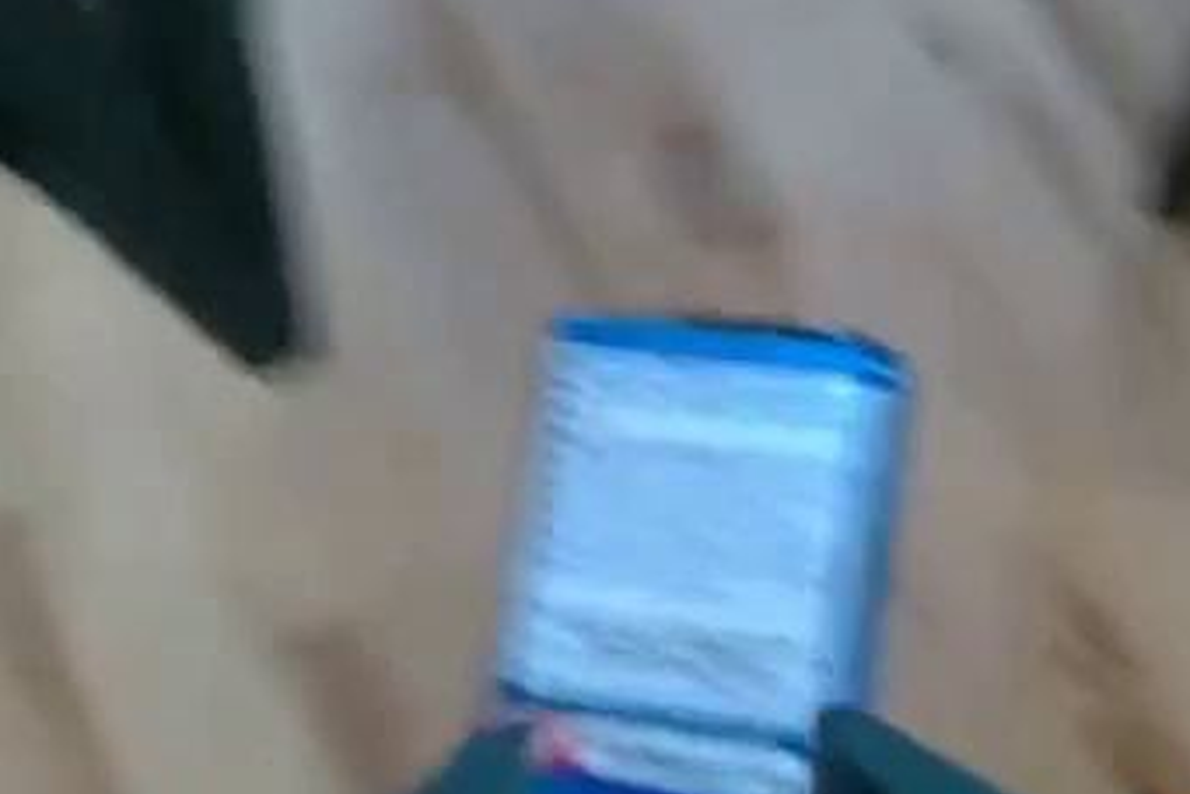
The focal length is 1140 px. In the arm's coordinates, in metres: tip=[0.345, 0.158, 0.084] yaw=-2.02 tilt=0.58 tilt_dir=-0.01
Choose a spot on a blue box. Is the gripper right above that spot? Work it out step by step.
Blue box: pixel (701, 610)
Where the gripper would land: (712, 752)
Gap right in the picture ≈ -0.001 m
Gap up in the picture ≈ 0.015 m
Picture right, in the arm's axes = (cos(yaw), sin(yaw)) = (cos(-2.02), sin(-2.02)) = (-0.434, -0.901)
Picture up, in the arm's axes = (-sin(yaw), cos(yaw)) = (0.901, -0.434)
Move = gap right × picture right + gap up × picture up = -0.001 × (-0.434, -0.901) + 0.015 × (0.901, -0.434) = (0.014, -0.006) m
Target = tip + move = (0.345, 0.158) + (0.014, -0.006) = (0.359, 0.152) m
Length of the move = √(0.014² + (-0.006)²) = 0.015 m
Lined up (within 0.02 m)? 0.015 < 0.02, so yes
